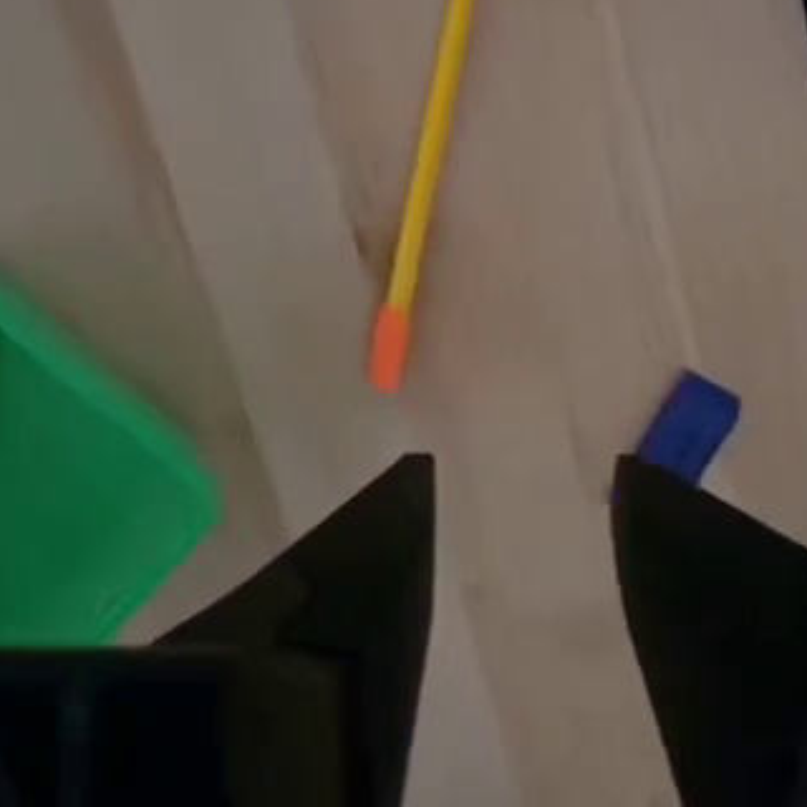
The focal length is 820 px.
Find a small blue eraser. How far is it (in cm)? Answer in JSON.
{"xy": [697, 417], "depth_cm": 25.6}
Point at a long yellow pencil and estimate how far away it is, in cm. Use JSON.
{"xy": [389, 349], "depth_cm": 24.1}
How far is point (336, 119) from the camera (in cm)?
23.8
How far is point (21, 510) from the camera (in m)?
0.240
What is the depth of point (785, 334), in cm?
26.1
